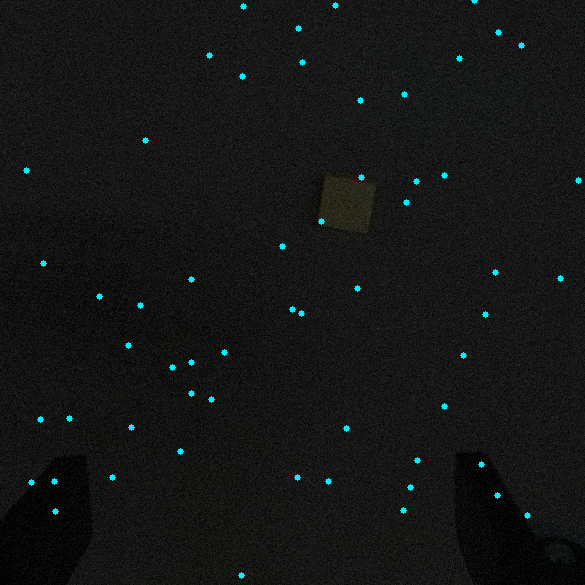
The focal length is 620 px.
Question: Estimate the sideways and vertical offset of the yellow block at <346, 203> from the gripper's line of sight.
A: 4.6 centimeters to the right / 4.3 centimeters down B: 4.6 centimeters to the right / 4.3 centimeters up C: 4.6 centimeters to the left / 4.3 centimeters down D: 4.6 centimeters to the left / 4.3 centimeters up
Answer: B

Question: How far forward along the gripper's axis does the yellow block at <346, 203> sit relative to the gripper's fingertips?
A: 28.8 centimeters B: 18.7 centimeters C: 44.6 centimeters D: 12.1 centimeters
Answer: C

